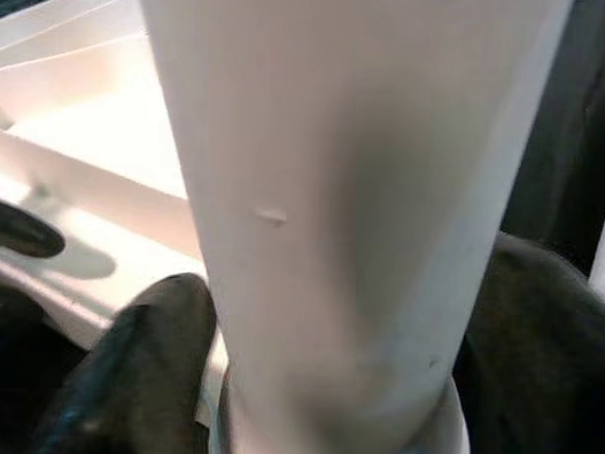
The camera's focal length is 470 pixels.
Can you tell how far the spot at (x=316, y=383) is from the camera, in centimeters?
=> 6.2 centimeters.
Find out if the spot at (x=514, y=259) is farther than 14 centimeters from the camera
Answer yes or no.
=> No.
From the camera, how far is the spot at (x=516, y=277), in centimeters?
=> 6.8 centimeters.
